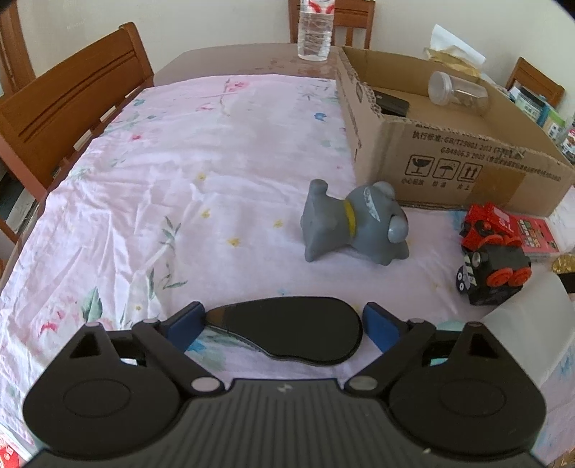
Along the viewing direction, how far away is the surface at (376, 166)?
6.9 inches
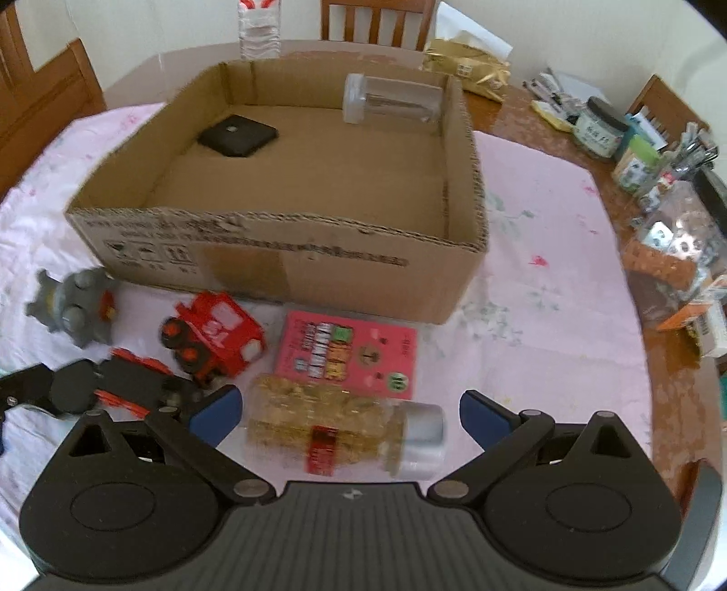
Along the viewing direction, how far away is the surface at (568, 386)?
7.7 inches
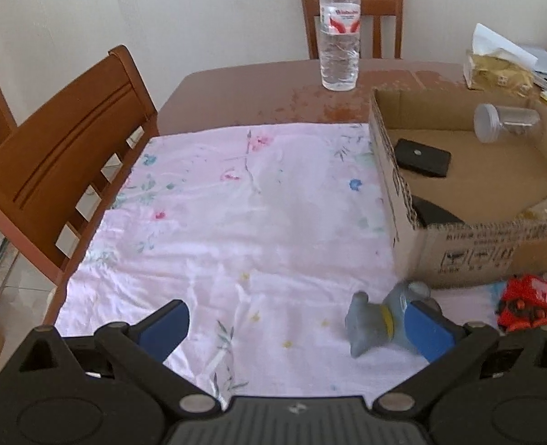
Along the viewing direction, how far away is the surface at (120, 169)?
17.6 inches
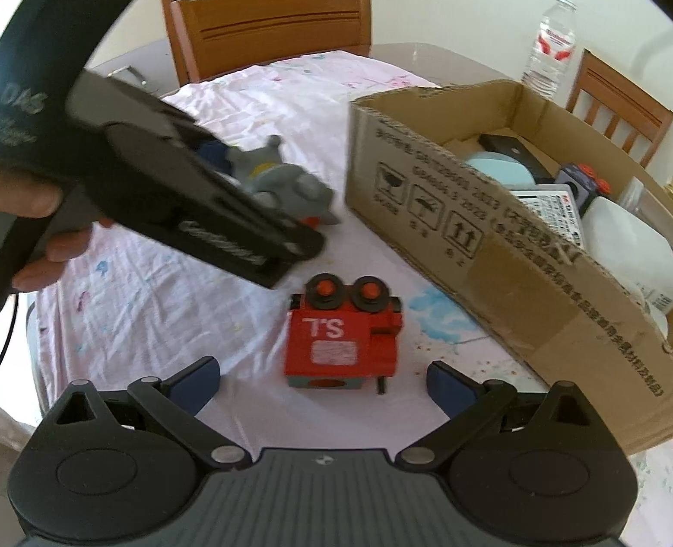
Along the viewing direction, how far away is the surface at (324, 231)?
7.9 inches
